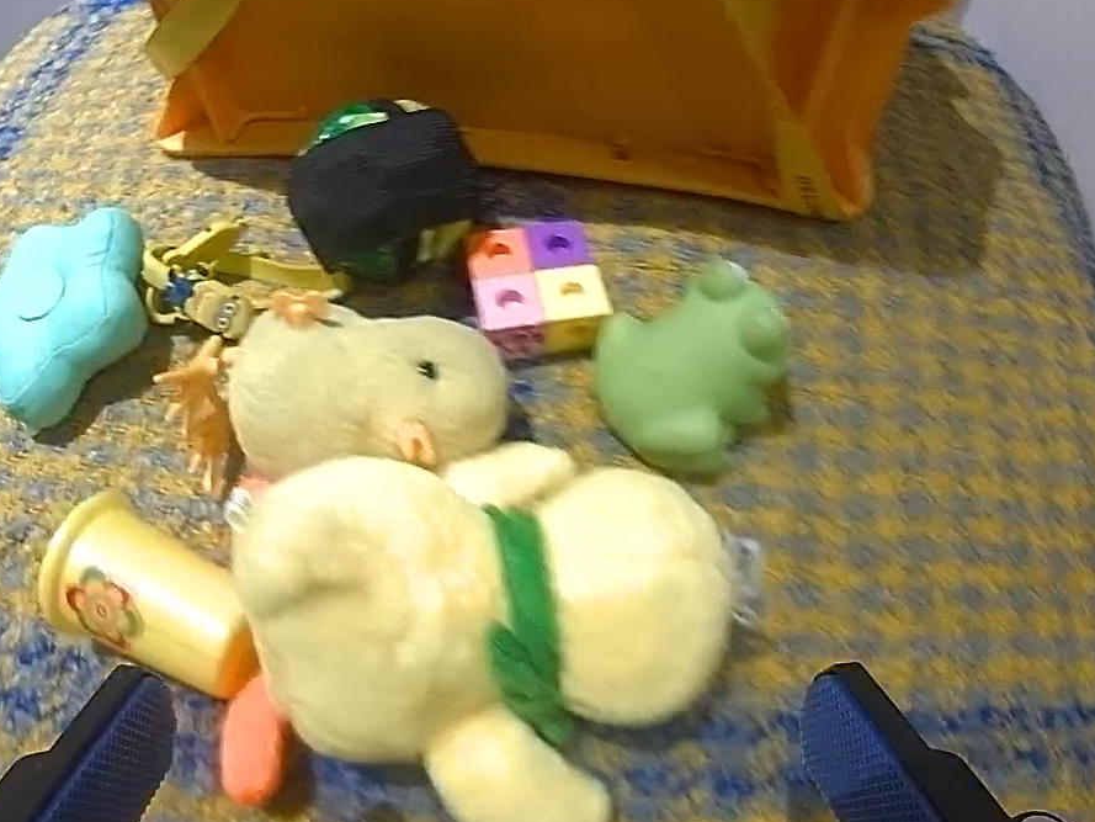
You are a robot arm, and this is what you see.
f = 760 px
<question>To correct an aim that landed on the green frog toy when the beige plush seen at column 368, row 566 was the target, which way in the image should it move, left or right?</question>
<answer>left</answer>
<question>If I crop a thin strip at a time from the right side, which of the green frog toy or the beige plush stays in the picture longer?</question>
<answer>the beige plush</answer>
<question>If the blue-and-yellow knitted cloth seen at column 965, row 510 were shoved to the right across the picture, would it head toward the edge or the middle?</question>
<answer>the edge</answer>
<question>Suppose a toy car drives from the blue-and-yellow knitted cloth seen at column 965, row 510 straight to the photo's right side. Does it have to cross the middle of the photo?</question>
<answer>no</answer>
